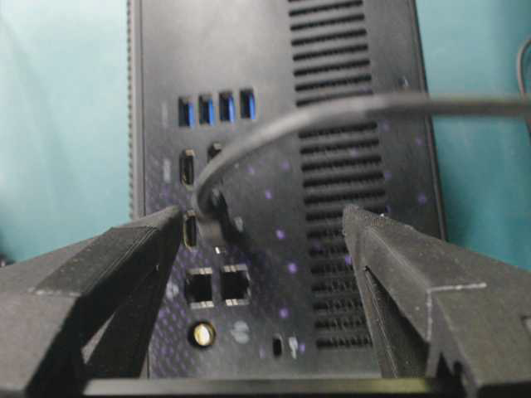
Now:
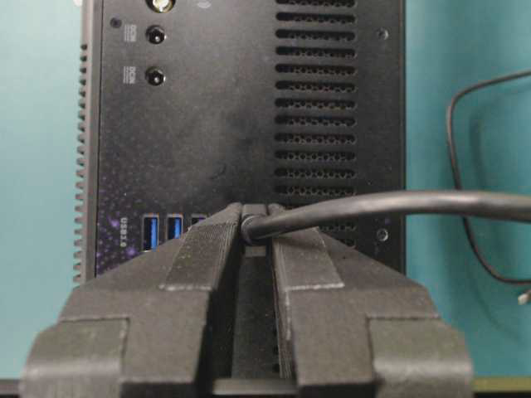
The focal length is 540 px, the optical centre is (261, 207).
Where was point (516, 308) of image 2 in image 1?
out of view
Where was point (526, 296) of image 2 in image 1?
out of view
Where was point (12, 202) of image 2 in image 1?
[123, 204]
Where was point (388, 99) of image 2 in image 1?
out of view
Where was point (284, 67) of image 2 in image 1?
out of view
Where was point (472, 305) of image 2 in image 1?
out of view
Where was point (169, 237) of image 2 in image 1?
[205, 123]
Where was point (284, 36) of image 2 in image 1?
out of view
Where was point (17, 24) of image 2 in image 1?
[120, 58]
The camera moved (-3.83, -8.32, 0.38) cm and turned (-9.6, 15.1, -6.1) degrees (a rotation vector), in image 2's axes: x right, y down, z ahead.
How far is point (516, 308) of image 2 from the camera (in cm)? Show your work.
Same point in image 1: out of view, so can't triangulate
Depth by eye ≈ 39.6 cm
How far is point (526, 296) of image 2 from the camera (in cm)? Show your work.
Same point in image 1: out of view, so can't triangulate
Depth by eye ≈ 39.5 cm
